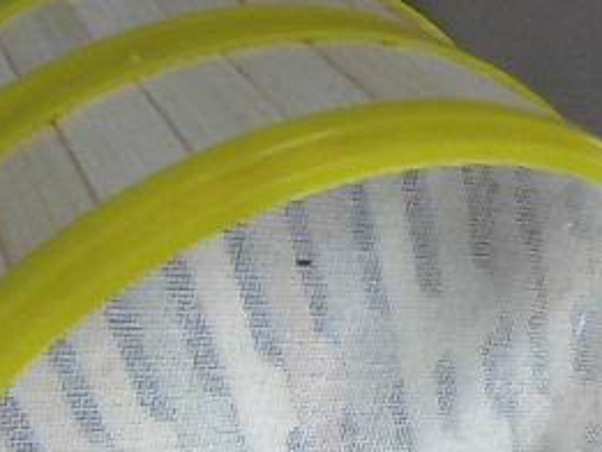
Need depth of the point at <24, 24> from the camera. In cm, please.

25.3 cm

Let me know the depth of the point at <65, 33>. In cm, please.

24.1 cm

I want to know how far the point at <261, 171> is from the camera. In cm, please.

17.8 cm

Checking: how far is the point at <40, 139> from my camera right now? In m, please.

0.208 m

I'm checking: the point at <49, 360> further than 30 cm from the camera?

no

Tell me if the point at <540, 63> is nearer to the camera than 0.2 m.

no

